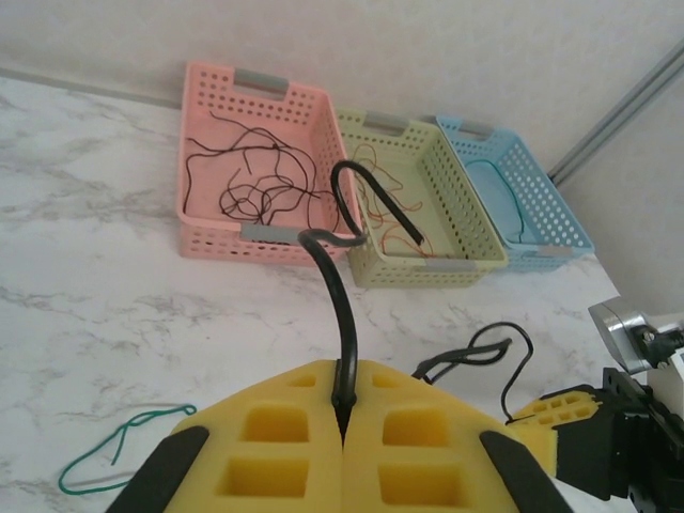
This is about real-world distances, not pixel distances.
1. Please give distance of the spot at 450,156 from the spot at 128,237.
49.7 centimetres.
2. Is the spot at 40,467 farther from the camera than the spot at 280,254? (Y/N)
N.
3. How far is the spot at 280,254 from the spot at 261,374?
14.3 centimetres.
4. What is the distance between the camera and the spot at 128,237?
47.5 centimetres.
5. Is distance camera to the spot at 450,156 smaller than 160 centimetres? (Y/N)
Y.
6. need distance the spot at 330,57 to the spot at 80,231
43.0 centimetres.
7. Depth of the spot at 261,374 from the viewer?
44.0 centimetres.
